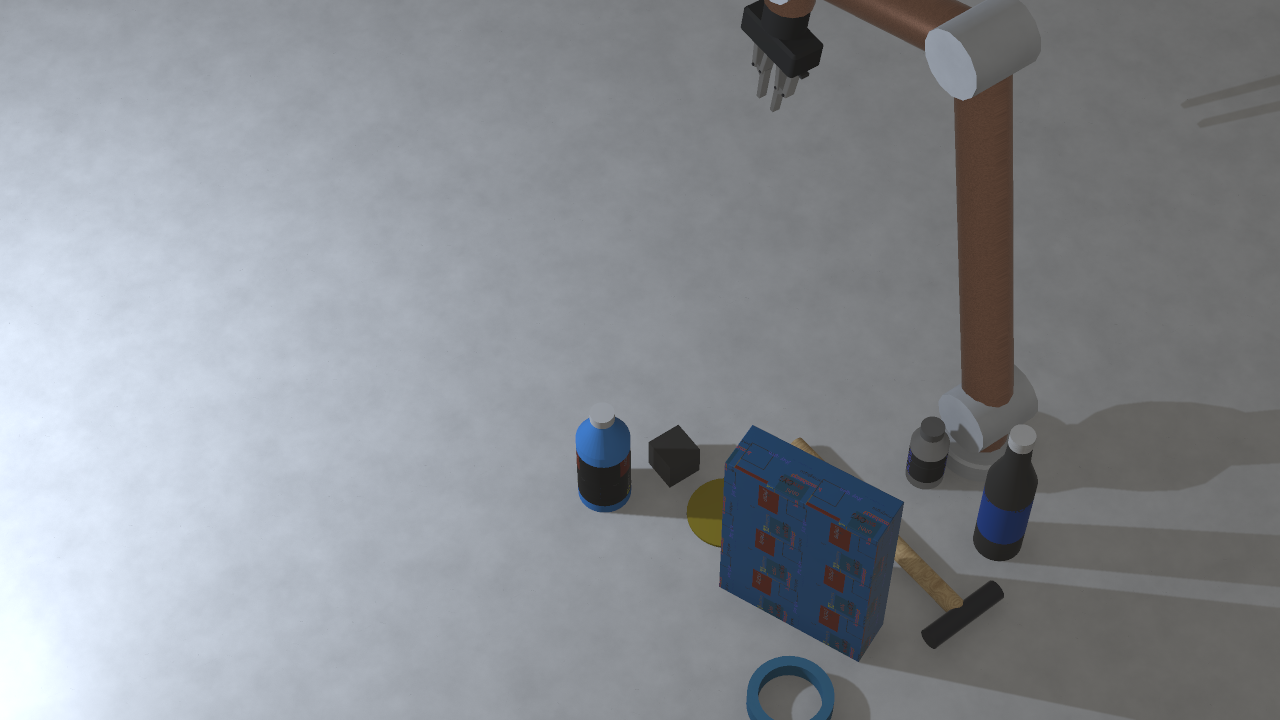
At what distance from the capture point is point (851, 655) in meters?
2.56

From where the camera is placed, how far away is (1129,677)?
2.54 metres

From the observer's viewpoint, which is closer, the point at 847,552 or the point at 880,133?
the point at 847,552

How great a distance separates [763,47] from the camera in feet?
8.71

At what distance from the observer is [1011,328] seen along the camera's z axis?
2.55m

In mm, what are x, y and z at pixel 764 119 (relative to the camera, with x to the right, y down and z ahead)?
(177, -342, 3069)

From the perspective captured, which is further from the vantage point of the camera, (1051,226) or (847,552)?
(1051,226)

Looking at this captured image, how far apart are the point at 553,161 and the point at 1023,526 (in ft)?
2.85

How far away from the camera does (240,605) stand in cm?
260.9

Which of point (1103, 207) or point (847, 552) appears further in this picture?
point (1103, 207)

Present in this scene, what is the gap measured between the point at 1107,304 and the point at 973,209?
0.54m

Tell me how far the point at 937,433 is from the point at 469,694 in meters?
0.65

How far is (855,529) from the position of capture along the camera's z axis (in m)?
2.35

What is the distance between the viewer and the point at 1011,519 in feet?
8.40

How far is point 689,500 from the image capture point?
2.69m

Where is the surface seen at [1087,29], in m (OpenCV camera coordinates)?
(0.657, -0.485, 3.170)

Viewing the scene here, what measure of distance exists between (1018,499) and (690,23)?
1.00 metres
